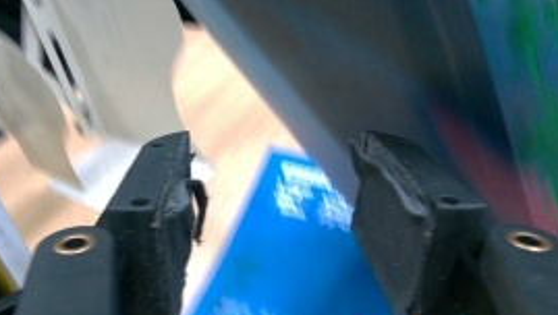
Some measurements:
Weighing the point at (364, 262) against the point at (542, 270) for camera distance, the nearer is the point at (542, 270).
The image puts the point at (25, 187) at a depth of 393 millimeters.
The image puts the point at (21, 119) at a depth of 336 millimeters.
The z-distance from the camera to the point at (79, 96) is 411 millimeters.
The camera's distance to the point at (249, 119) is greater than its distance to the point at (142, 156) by 362 millimeters.
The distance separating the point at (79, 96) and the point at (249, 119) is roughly 165 millimeters.
